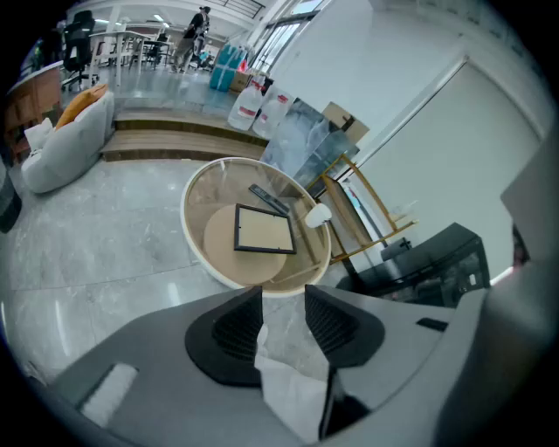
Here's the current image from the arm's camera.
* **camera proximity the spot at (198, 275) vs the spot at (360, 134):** the spot at (198, 275)
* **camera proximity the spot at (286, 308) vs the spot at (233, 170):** the spot at (233, 170)
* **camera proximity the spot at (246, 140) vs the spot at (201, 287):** the spot at (201, 287)
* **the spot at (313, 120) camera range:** 72.7 cm
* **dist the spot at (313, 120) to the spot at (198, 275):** 113.7 cm
